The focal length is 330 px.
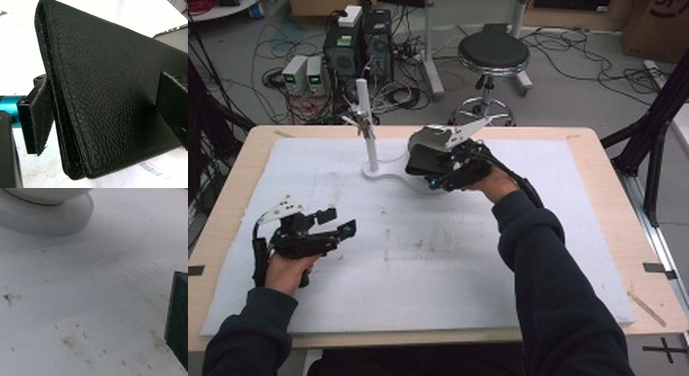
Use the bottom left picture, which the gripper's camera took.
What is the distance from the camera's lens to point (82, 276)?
0.277m

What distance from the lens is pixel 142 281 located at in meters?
0.313

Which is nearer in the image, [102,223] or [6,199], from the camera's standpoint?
[6,199]

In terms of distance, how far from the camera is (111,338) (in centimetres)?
23.2

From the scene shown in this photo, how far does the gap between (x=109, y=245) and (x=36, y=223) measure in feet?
0.281

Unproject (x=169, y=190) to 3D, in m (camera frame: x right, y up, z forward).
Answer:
(0.128, 0.161, 0.605)

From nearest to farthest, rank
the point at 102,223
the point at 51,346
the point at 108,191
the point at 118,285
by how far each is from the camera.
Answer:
the point at 51,346
the point at 118,285
the point at 102,223
the point at 108,191

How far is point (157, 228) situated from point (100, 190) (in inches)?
3.85

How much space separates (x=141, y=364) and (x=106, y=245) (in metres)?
0.150

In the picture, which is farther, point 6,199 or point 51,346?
point 6,199

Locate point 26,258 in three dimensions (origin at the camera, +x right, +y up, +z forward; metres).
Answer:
(-0.056, 0.019, 0.262)

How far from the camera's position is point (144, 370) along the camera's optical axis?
22.1 cm

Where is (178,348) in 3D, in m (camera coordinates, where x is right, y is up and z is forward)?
(0.027, -0.022, 0.112)

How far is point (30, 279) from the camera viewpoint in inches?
9.57

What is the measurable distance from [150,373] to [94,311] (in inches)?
2.33

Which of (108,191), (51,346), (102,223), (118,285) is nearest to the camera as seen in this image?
(51,346)

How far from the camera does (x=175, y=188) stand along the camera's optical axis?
626 millimetres

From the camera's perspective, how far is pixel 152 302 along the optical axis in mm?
292

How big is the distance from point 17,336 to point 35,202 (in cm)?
16.0

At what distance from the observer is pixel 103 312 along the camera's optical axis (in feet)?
0.825

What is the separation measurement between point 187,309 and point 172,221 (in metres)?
0.391

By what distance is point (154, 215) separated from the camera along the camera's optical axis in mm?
468
